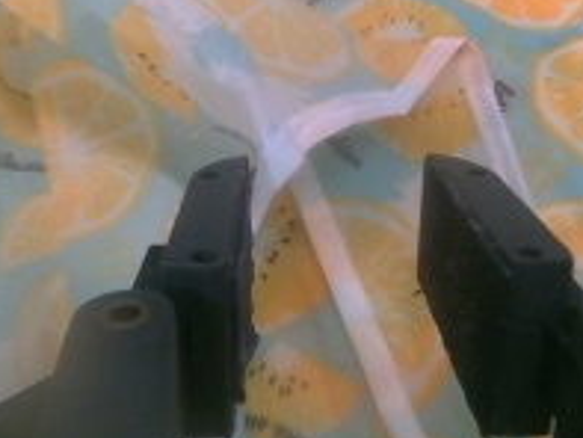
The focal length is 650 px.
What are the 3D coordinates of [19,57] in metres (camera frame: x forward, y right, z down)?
(0.156, -0.068, -0.040)

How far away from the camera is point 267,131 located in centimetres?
14.7

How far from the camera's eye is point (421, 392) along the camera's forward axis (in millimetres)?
144

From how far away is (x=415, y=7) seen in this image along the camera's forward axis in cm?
19.5

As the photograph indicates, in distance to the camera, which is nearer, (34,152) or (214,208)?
(214,208)

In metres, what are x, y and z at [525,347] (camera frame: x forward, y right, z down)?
(0.076, 0.027, 0.015)

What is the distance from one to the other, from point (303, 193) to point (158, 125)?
40 millimetres

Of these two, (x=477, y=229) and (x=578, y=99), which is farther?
(x=578, y=99)

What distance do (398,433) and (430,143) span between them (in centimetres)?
7.6

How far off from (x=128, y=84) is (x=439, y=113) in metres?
0.084

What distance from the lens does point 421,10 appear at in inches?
7.68

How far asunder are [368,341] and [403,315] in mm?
11

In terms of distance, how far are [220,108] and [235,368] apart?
85 millimetres

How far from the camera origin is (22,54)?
15.6cm

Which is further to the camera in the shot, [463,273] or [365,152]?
[365,152]

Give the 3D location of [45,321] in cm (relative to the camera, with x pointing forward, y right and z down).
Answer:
(12.6, -4.8, 2.0)

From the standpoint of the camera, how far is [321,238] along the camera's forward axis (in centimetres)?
16.1

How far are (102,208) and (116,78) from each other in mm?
34

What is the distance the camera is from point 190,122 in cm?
15.3

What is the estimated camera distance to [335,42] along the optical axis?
187 millimetres

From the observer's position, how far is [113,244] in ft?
0.455
